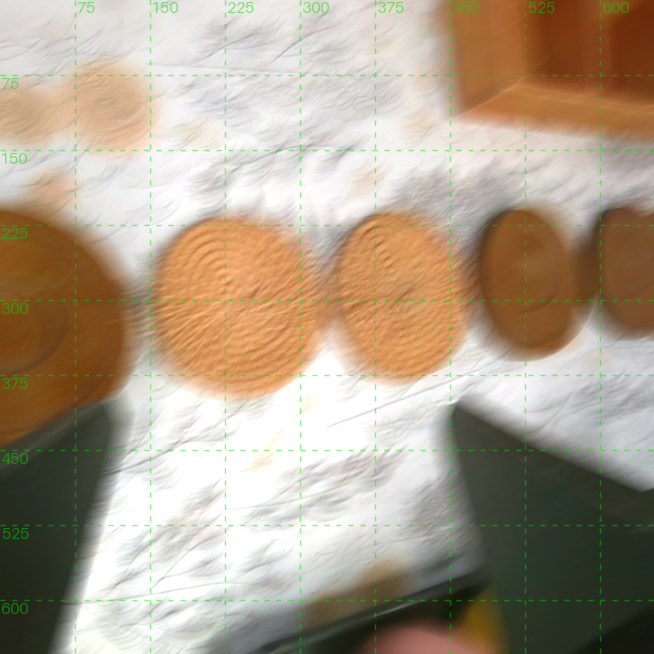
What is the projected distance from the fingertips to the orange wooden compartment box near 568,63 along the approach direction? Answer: 0.315 meters.
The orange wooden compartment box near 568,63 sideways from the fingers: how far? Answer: Right by 0.201 meters.
